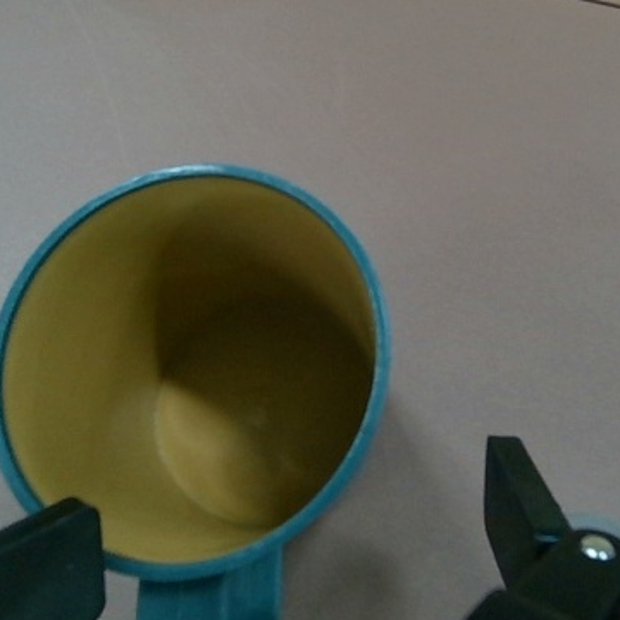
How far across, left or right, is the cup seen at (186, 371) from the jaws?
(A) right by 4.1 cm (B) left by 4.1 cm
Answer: B
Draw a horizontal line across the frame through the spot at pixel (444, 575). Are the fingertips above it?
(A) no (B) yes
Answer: B
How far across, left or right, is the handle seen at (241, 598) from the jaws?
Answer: left by 0.9 cm
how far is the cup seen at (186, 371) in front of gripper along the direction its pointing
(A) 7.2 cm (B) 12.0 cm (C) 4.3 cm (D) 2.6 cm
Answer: A
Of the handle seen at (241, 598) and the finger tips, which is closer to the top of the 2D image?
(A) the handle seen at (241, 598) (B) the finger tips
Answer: B
